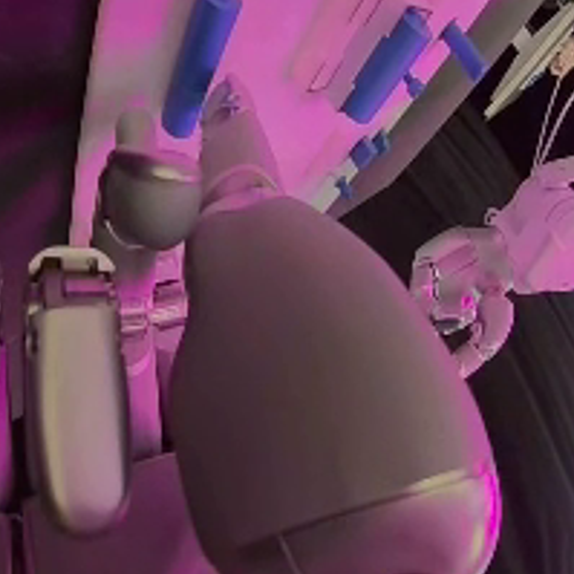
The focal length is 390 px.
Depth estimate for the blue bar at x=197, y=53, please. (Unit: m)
It's about 0.112 meters away.
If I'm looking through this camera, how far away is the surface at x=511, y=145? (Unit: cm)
I'd say 221.0 centimeters.
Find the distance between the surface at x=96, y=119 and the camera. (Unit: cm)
11.9 centimeters, roughly.
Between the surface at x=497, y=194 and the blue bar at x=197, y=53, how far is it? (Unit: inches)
roughly 88.8 inches
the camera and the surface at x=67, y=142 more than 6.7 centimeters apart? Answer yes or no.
yes
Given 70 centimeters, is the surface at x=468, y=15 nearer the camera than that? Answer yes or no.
yes
